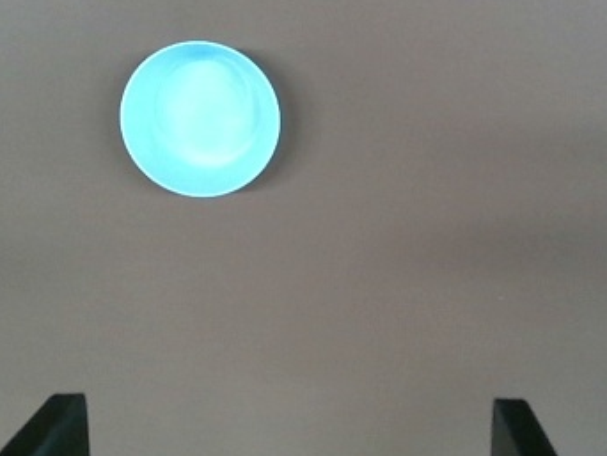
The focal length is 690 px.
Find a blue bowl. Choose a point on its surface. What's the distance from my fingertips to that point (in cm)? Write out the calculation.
Where the fingertips would meet: at (296, 414), depth ≈ 16.4 cm
Blue bowl: at (201, 117), depth ≈ 55.8 cm
Ahead = object depth − fingertip depth = 55.8 − 16.4 = 39.4 cm
Right of the fingertips ≈ -10.3 cm
Down from the fingertips ≈ -9.7 cm
Distance = √(ahead² + right² + down²) = √(39.4² + (-10.3)² + (-9.7)²) = 41.9 cm
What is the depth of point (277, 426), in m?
0.630
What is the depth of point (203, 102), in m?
0.555
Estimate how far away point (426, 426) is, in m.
0.638
